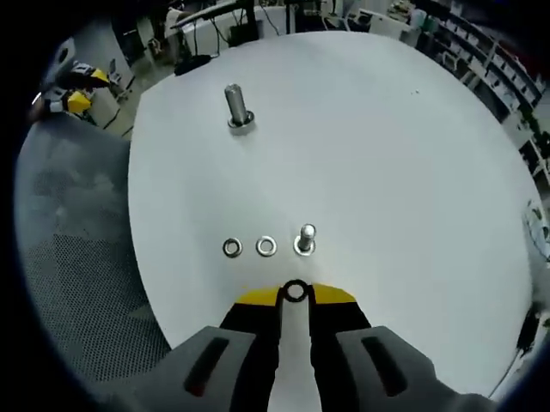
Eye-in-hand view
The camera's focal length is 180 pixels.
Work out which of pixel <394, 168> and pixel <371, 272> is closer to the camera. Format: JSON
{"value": "pixel <371, 272>"}
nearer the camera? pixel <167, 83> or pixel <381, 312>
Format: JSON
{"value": "pixel <381, 312>"}
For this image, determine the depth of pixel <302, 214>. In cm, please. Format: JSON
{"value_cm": 17.8}
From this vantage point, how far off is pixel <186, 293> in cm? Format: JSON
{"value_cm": 14.9}
